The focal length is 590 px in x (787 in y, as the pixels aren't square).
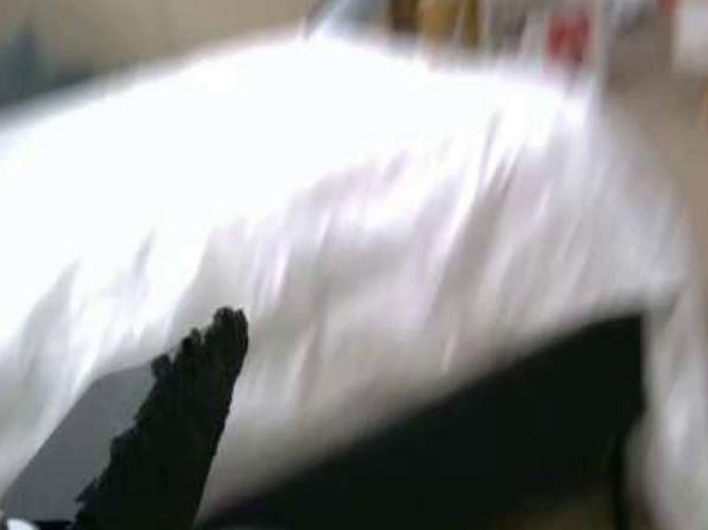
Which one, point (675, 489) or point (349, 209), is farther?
point (675, 489)

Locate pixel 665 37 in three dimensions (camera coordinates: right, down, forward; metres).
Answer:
(1.818, -1.004, 3.233)

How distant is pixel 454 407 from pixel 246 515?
24.6 cm

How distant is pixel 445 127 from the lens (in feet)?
2.10

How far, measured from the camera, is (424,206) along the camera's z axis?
599mm

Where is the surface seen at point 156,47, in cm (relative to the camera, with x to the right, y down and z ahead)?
(-100.1, -84.6, 329.6)

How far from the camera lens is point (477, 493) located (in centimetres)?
71.0

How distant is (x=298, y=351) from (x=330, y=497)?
0.504 ft

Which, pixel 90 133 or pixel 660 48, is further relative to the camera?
pixel 660 48

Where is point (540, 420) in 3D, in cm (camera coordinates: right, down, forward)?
(23.5, 14.4, 69.3)

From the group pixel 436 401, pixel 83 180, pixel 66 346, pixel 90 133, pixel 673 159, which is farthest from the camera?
pixel 673 159

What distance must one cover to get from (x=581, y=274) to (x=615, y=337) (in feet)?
0.39

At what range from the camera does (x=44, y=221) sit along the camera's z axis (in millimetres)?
733

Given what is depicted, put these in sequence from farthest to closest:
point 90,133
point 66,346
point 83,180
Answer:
point 90,133 → point 83,180 → point 66,346

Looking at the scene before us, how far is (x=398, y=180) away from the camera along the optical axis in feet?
2.01

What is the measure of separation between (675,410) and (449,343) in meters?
0.35

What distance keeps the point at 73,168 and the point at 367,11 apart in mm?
1651

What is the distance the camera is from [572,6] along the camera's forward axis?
300.0cm

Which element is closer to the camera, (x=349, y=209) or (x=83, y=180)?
(x=349, y=209)

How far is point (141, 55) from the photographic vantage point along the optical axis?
3272 millimetres

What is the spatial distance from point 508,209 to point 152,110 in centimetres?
88.1

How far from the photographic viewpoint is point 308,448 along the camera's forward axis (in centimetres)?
61.6

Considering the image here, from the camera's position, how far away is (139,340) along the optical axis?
551 millimetres
